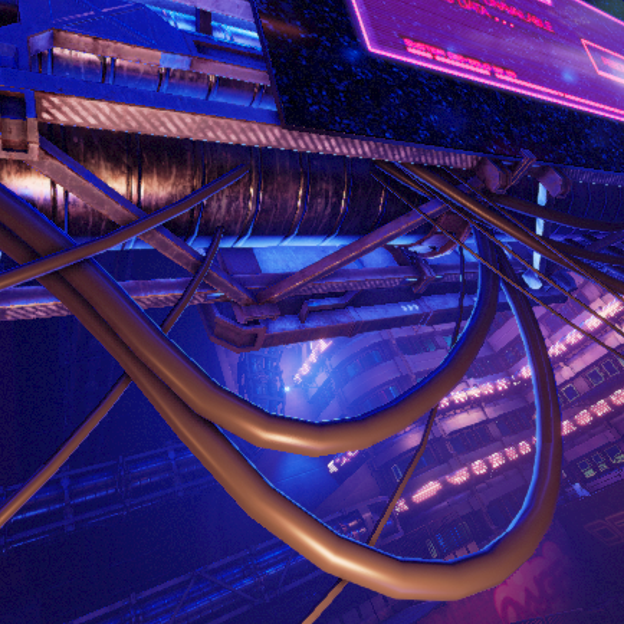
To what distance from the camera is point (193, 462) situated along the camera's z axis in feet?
87.3

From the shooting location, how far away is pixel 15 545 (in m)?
22.4

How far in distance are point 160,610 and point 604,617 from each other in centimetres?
2316

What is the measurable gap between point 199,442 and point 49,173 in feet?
5.79

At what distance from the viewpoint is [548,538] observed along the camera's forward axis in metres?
29.4

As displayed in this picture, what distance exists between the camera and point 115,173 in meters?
3.38

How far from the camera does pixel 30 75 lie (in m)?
2.51

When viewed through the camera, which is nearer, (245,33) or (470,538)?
(245,33)

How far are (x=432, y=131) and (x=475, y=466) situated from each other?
3011 cm

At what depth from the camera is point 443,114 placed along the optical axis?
413 centimetres

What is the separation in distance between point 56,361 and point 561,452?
55.9 meters

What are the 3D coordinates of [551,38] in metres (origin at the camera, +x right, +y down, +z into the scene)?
(3.37, -3.86, 6.02)

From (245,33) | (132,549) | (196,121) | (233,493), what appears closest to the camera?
(233,493)

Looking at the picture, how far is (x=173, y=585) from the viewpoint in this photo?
71.5ft

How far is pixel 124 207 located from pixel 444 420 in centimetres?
3234

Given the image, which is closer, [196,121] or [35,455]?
[196,121]

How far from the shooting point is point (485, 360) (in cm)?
3828

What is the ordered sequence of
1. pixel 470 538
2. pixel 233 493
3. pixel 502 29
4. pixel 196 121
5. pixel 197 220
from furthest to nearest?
pixel 470 538 > pixel 502 29 > pixel 197 220 > pixel 196 121 > pixel 233 493

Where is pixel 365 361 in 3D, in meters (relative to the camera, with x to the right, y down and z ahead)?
(4.09, 3.56, 34.65)

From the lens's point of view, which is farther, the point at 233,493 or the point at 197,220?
the point at 197,220

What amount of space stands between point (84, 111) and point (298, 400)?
124 feet

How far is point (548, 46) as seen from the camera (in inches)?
231

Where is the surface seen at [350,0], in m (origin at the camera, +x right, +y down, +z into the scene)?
(0.35, -2.88, 4.01)
